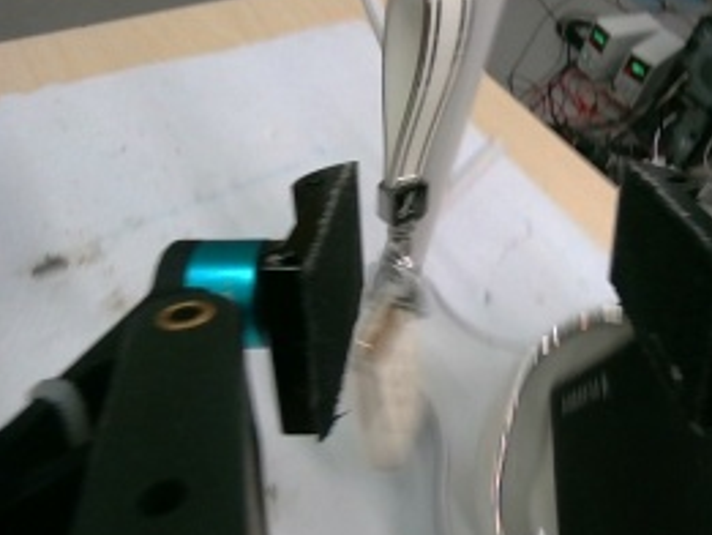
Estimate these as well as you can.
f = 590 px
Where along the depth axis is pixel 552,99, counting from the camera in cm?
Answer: 151.8
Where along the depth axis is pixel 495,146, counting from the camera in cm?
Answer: 41.9
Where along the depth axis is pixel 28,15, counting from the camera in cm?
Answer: 147.7
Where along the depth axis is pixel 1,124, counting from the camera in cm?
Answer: 38.6
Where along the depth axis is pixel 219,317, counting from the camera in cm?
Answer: 7.7
